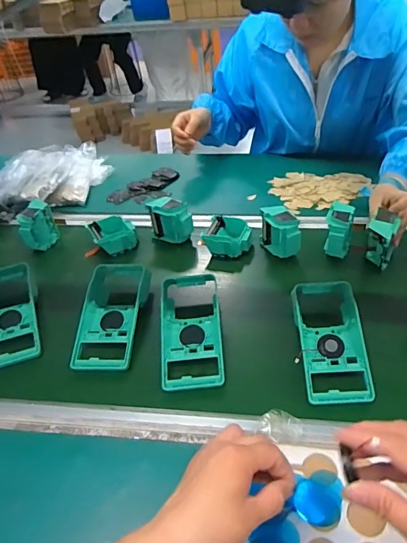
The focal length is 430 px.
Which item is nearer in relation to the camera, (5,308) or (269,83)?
(5,308)

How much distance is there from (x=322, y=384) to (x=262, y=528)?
19.1cm

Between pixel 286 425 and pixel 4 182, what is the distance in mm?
805

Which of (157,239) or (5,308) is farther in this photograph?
(157,239)

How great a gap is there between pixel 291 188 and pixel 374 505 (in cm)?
73.0

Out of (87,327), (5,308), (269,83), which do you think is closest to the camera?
(87,327)

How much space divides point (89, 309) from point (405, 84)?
0.76 m

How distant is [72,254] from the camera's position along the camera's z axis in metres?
0.85

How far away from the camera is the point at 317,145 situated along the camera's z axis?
3.351 ft

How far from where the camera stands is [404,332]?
0.57 m

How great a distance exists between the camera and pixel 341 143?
3.350ft

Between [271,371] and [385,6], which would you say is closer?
[271,371]

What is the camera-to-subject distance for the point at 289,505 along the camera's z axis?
0.39m

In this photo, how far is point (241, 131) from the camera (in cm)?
117.3

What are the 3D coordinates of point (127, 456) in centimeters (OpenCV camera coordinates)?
(-8.6, 21.2, 48.9)

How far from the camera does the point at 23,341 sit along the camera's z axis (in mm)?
647

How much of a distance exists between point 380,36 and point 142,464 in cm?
89.9

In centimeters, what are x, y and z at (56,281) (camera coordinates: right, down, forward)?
(-26.6, 2.0, 80.1)

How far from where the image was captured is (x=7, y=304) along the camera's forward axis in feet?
2.39

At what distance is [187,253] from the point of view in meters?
0.85

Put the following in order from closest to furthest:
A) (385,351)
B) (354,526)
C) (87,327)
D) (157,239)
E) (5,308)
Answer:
1. (354,526)
2. (385,351)
3. (87,327)
4. (5,308)
5. (157,239)

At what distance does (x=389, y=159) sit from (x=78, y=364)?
0.66 m

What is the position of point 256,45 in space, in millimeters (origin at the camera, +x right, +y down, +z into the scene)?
(122, -505, 966)
